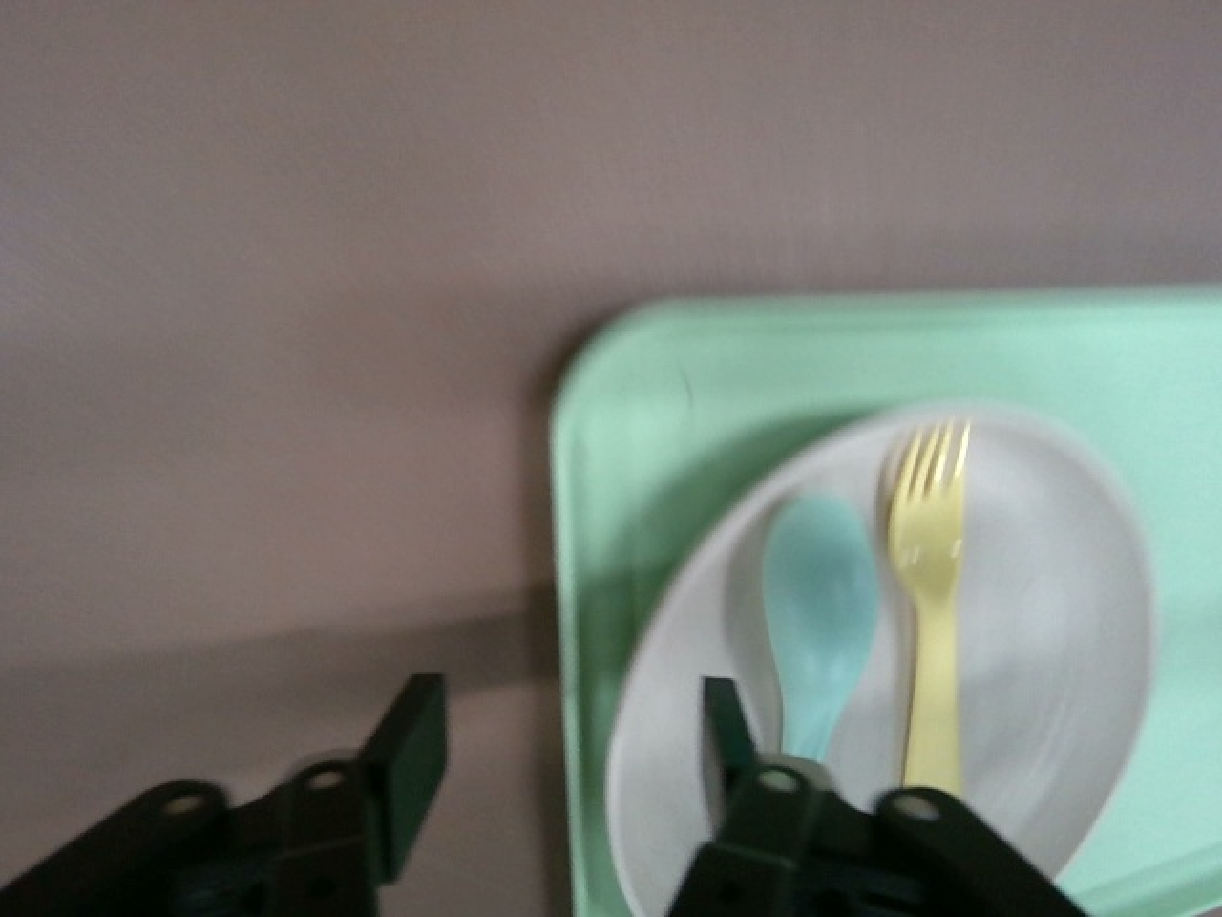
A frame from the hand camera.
At its longest, the teal spoon seen at [821, 581] measures roughly 7.0 centimeters.
When the tray seen at [694, 396] and the plate seen at [1054, 583] are compared by camera distance, the farther is the plate.
The teal spoon seen at [821, 581] lies at roughly 21.3 centimeters from the camera.
Looking through the camera, the fork seen at [927, 497] is about 22.1 centimeters away.
